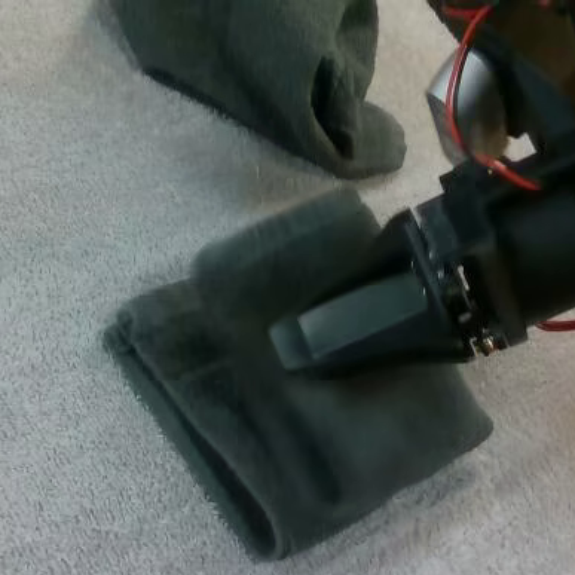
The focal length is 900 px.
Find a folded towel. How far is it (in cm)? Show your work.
Pixel: (253, 390)
Endpoints: (215, 243), (378, 507)
Size in pixels = √((378 − 215)² + (507 − 243)²) = 310 px
Real size ≈ 13.9 cm
Distance = focal length × real size / size in pixels = 900 × 13.9 / 310 = 40.4 cm
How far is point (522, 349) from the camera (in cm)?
51.5
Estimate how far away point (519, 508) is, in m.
0.46
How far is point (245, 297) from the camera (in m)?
0.40
